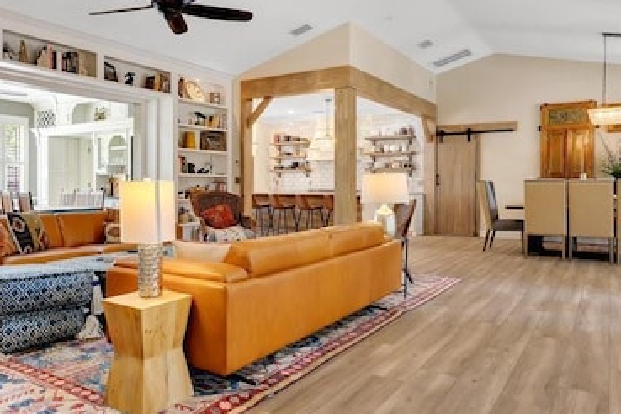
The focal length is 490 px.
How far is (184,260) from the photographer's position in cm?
285

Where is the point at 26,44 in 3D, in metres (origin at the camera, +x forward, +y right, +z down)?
(5.56, -3.26, -1.87)

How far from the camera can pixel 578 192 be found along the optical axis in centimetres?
678

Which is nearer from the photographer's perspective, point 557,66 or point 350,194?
point 350,194

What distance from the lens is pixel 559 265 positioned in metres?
6.55

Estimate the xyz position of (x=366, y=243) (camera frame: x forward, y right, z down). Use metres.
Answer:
(3.90, 0.43, 0.28)

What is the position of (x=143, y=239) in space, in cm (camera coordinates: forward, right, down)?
(235, -79, 15)

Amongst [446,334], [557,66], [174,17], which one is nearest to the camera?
[446,334]

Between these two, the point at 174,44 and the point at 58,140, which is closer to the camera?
the point at 174,44

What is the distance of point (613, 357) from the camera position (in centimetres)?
314

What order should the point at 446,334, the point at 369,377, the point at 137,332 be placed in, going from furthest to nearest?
the point at 446,334 > the point at 369,377 > the point at 137,332

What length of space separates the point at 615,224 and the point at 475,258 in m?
1.83

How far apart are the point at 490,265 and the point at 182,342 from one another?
16.5 ft

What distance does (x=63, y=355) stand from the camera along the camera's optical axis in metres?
3.11

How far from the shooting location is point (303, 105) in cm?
998

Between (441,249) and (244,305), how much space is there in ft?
19.6

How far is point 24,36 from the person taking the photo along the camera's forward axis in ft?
18.0

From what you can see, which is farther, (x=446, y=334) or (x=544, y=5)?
(x=544, y=5)

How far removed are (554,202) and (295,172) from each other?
20.2ft

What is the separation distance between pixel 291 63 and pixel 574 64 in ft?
17.3

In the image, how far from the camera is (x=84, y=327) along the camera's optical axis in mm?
3456

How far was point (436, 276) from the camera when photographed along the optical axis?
225 inches

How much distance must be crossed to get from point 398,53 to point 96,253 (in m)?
6.14
